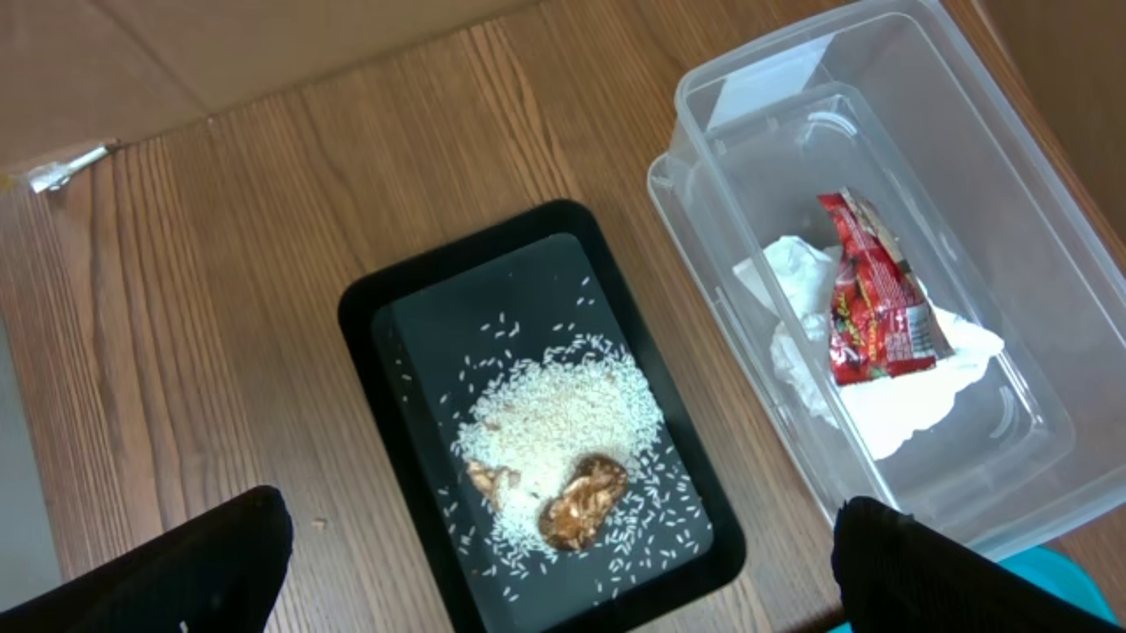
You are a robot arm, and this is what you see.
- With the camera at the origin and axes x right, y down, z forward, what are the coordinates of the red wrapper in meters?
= 0.203, 0.010, 0.360
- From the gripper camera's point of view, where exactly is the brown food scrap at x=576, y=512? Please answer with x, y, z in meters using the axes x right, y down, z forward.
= 0.007, 0.129, 0.381
